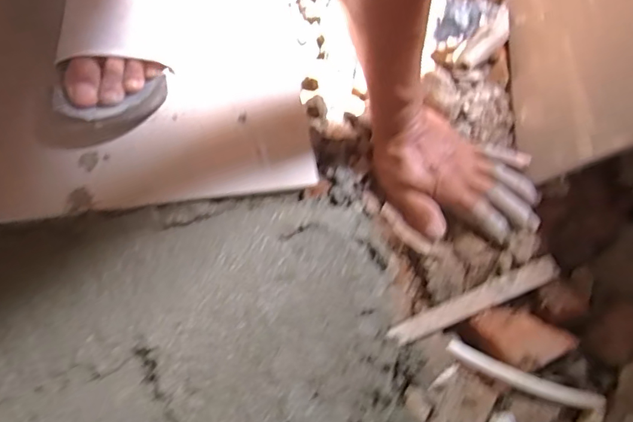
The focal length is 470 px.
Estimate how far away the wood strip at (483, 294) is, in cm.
40.1
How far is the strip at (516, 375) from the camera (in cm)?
37.8
